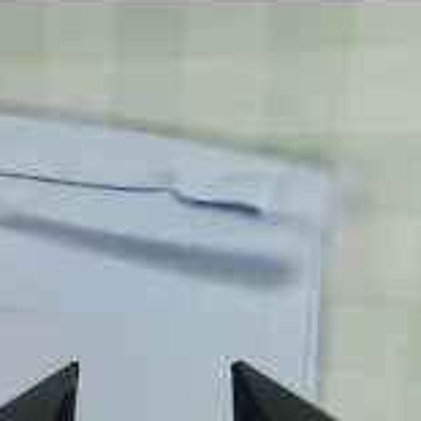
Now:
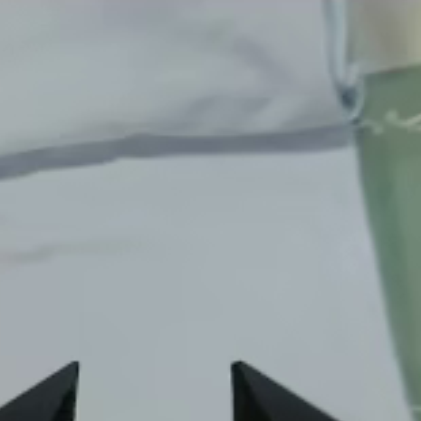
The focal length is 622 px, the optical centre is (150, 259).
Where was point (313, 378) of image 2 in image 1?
out of view
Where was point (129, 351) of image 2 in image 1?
out of view
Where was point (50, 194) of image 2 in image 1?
out of view
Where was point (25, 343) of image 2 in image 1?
out of view
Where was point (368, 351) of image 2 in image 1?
out of view
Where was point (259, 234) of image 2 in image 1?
out of view
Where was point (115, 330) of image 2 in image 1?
out of view
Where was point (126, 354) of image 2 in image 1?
out of view
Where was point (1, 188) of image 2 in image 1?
out of view
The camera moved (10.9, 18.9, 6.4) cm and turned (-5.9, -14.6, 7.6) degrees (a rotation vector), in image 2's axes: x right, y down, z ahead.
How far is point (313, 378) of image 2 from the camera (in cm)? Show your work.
Match in image 1: out of view, so can't triangulate
Estimated depth ≈ 27.9 cm
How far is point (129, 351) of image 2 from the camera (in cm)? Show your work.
Match in image 1: out of view, so can't triangulate
Estimated depth ≈ 33.3 cm
